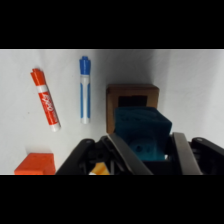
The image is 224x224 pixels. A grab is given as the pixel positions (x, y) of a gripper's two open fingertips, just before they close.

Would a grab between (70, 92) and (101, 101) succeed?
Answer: Yes

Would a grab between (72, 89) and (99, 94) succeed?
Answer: Yes

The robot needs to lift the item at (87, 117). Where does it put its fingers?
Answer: [[75, 90], [96, 92]]

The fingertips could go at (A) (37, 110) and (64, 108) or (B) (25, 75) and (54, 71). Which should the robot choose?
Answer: A

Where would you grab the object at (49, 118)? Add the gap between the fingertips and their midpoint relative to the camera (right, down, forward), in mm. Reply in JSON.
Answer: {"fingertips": [[38, 102], [57, 100]], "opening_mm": 39, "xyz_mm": [-127, -24, 238]}

